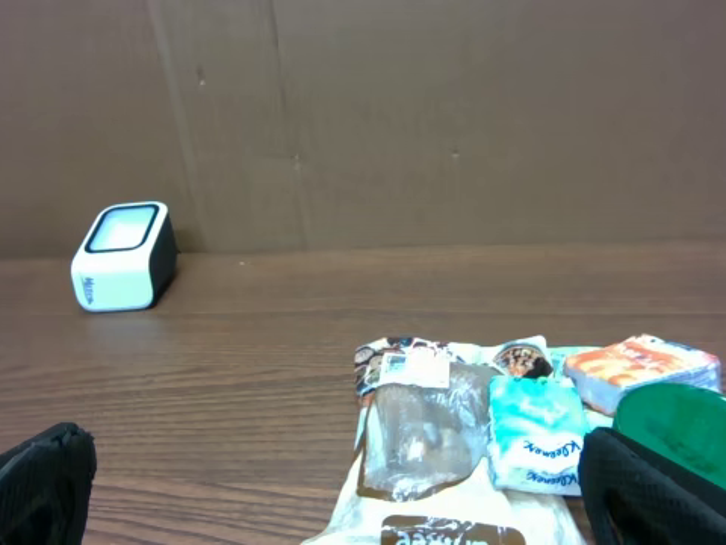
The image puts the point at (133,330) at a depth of 20 in.
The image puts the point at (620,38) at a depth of 20 in.
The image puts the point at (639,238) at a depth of 23 in.
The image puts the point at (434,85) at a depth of 22 in.
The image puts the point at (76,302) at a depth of 23 in.
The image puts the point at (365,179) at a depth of 24 in.
